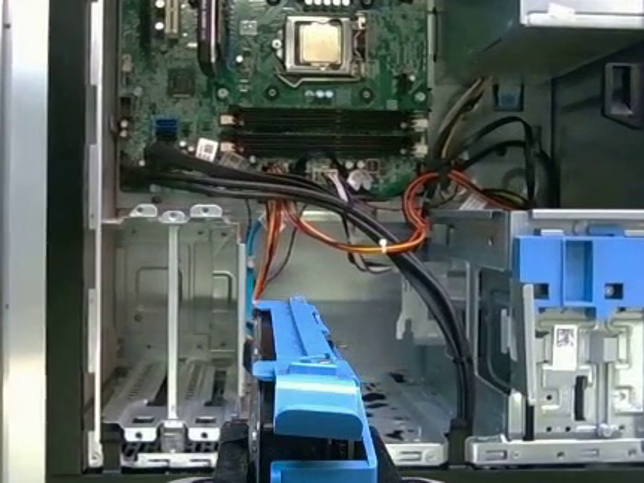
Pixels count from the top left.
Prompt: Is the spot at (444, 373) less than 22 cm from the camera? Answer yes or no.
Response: no

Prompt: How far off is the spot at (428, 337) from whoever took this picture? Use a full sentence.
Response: The range from the camera to the spot at (428, 337) is 44.1 cm.

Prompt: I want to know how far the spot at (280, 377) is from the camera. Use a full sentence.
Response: Judging by eye, the spot at (280, 377) is 12.6 cm from the camera.

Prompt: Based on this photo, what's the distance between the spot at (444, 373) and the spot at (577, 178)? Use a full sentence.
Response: Between the spot at (444, 373) and the spot at (577, 178), the distance is 17.5 cm.

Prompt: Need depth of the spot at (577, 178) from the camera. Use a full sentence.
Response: The spot at (577, 178) is at a depth of 45.6 cm.

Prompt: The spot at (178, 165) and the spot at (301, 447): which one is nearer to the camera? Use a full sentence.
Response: When the spot at (178, 165) and the spot at (301, 447) are compared by distance to the camera, the closer is the spot at (301, 447).

